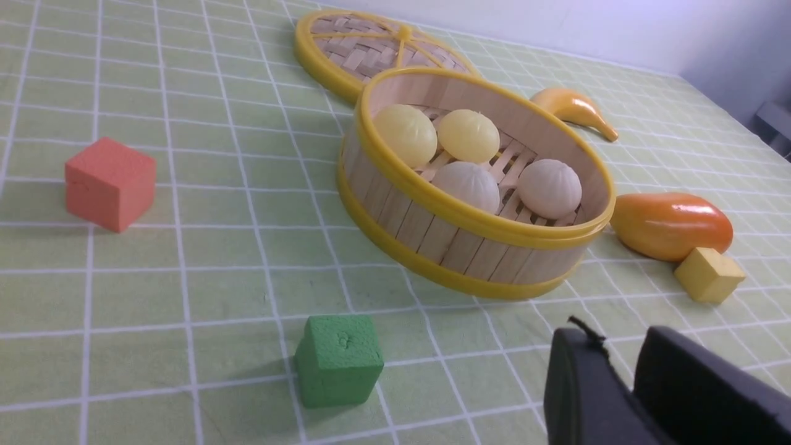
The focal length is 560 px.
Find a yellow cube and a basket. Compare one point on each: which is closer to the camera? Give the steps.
Yellow cube: at (709, 275), depth ≈ 48.0 cm
Basket: at (503, 255), depth ≈ 37.4 cm
Compare the depths: 37.4 < 48.0
Closer to the camera: basket
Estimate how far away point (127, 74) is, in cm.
45.0
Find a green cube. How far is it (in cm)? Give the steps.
Pixel: (338, 360)
Edges: (334, 316), (343, 404)
Size in the image = sqrt((343 - 334)^2 + (404 - 316)^2) = 88 px
Physical size ≈ 4.6 cm
Distance = focal length * physical size / size in the image = 560 * 4.6 / 88 = 29.3 cm
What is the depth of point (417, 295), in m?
0.38
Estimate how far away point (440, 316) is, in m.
0.37
